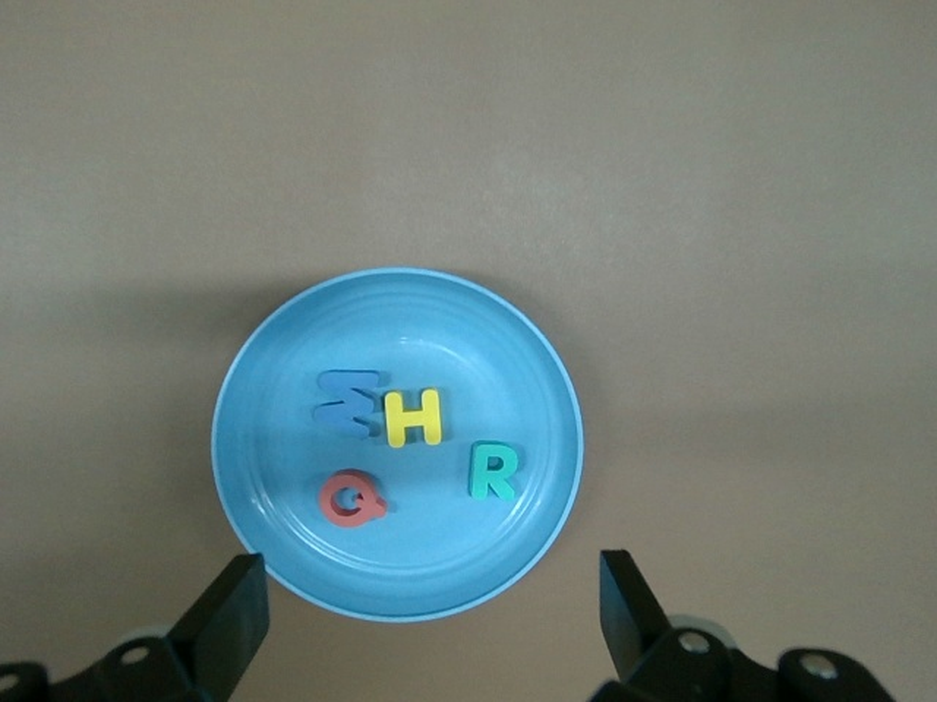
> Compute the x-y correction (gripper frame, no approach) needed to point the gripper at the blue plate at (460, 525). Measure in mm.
right by 6, then down by 60
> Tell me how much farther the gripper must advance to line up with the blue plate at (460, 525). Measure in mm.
160
